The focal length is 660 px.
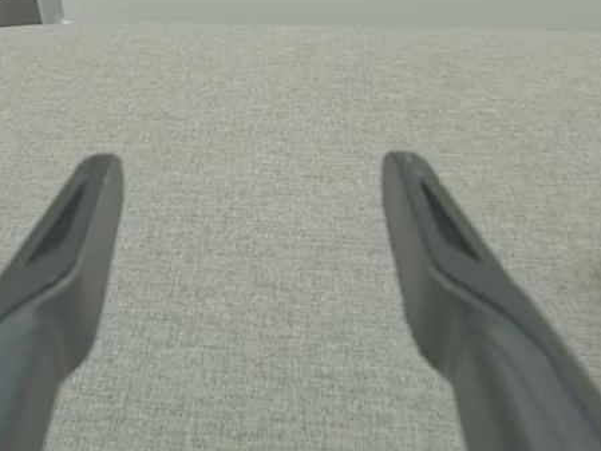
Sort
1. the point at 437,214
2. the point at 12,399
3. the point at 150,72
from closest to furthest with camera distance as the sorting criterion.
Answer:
the point at 12,399 → the point at 437,214 → the point at 150,72

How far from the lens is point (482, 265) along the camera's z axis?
0.284 ft

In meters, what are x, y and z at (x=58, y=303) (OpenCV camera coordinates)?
(-0.028, 0.009, 0.075)

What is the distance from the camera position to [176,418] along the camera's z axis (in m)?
0.225

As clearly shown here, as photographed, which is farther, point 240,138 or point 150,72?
point 150,72

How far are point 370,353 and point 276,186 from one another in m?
0.096

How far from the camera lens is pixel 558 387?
0.239 ft

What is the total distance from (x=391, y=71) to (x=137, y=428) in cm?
26.2

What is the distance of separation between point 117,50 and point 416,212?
15.01 inches

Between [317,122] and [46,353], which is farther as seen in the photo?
[317,122]

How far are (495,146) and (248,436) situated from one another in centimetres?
19.4

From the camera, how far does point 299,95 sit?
37.1 centimetres

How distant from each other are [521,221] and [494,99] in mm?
104

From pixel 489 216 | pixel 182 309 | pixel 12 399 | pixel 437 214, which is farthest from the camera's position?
pixel 489 216

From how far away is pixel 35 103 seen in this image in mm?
366

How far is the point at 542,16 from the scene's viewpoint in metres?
0.691

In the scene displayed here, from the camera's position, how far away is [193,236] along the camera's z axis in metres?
0.283

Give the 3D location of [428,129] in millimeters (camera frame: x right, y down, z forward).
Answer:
(67, -51, 345)

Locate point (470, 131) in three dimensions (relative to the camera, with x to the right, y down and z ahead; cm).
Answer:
(8.7, -4.9, 34.4)

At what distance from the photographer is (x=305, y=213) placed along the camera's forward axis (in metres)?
0.296

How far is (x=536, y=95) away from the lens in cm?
37.5

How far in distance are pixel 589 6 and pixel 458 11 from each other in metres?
0.130

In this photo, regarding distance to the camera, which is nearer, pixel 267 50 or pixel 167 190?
pixel 167 190
